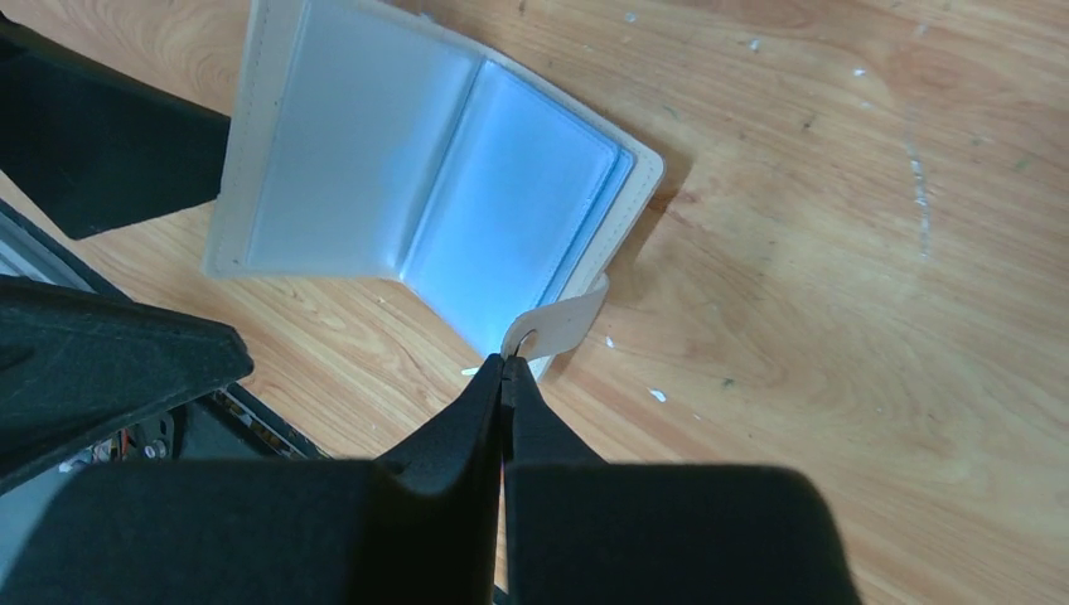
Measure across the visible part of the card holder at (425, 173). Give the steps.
Actual size ≈ 12.8 cm
Edges: (232, 121), (624, 235)
Size in pixels = √((624 - 232)² + (235 - 121)²) = 408 px
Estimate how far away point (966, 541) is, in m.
0.167
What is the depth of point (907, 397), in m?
0.164
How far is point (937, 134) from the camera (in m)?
0.145
